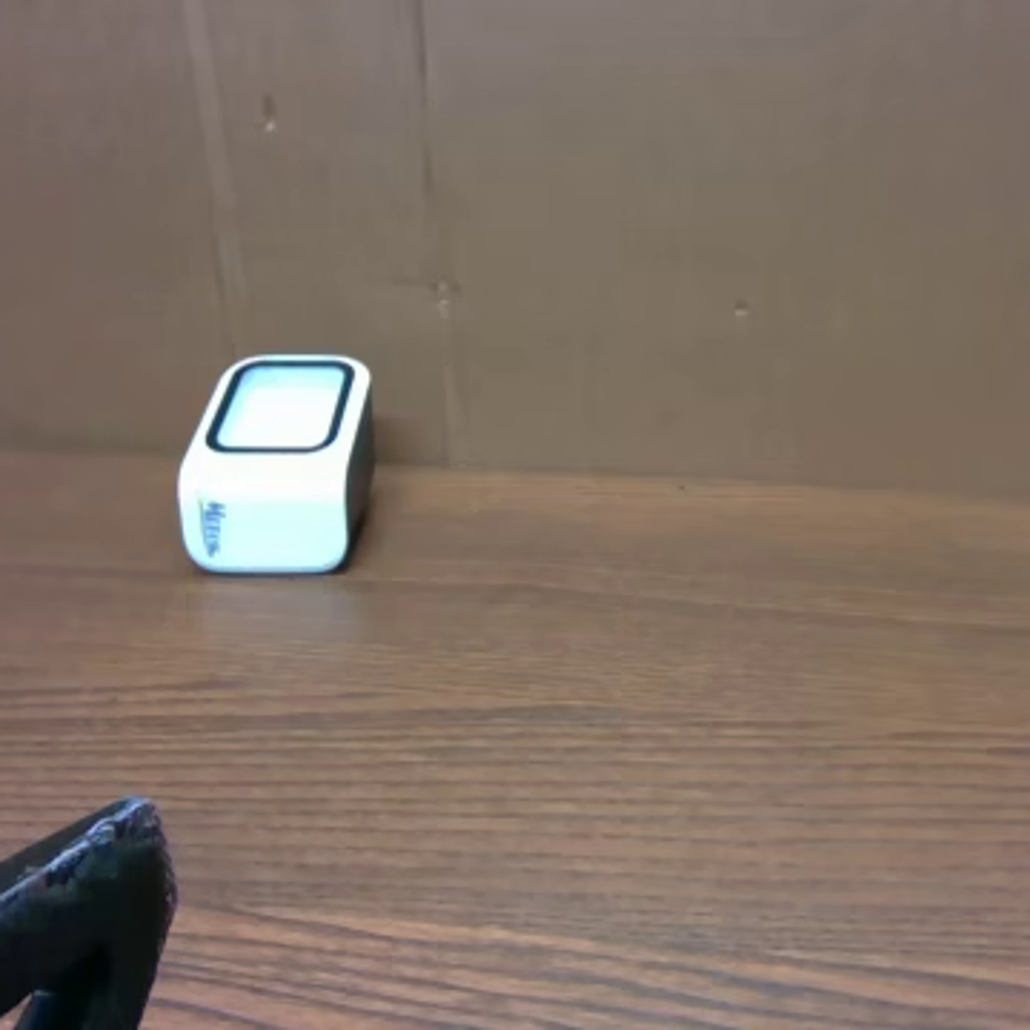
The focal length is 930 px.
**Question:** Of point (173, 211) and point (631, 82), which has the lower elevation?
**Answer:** Point (173, 211)

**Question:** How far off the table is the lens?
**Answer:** Roughly 25.5cm

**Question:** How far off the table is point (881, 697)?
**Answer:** Roughly 0.0cm

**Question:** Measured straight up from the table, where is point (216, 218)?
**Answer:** Roughly 16.4cm

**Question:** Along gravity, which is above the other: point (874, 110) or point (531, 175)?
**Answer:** Point (874, 110)

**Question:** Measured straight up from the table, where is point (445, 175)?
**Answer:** Roughly 19.3cm

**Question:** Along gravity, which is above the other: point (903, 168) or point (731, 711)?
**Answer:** Point (903, 168)

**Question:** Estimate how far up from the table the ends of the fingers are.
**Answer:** Roughly 18.3cm

